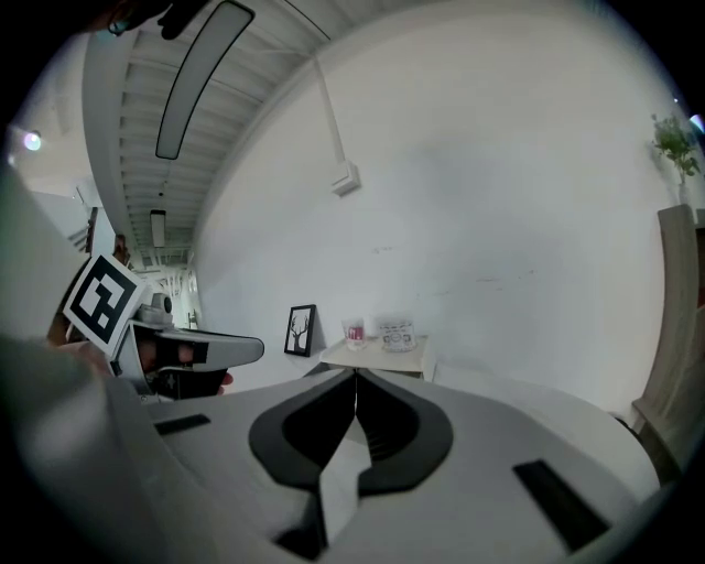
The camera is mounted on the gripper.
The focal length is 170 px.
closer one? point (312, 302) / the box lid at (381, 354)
The box lid at (381, 354).
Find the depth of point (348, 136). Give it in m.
0.482 m.
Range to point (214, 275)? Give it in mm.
1446 mm.
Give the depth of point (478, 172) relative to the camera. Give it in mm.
308 mm.
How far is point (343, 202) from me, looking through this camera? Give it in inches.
20.6 in.
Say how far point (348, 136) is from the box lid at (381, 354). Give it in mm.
704 mm.
